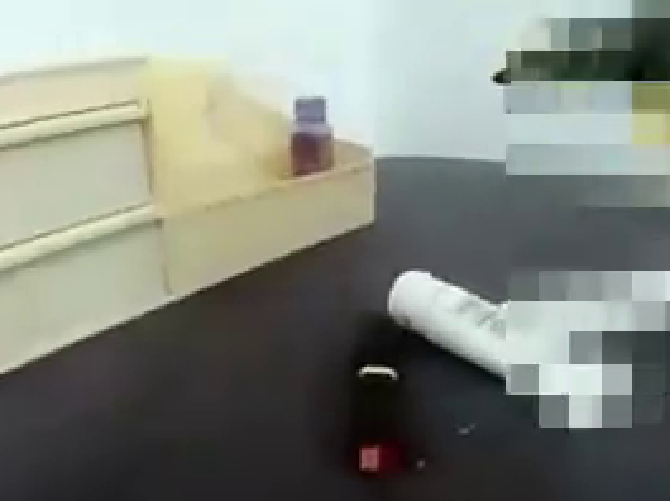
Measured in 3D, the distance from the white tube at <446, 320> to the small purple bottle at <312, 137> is 24.4 cm.
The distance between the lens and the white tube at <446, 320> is 23.2 cm.
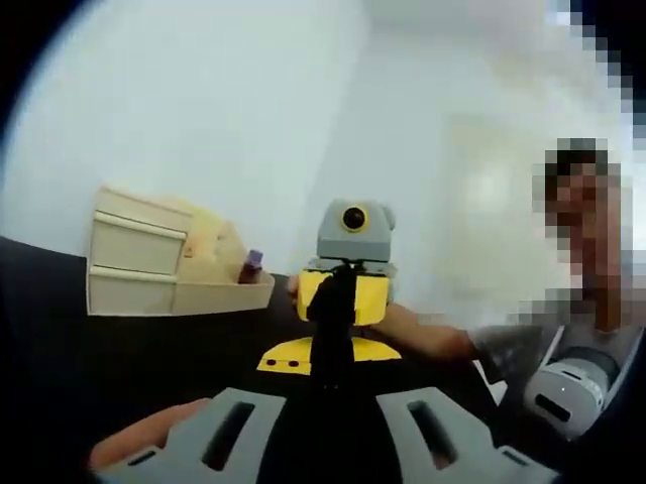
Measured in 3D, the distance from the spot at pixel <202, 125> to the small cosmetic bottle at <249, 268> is 33.8 cm.
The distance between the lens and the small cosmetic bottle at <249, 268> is 38.6 cm.
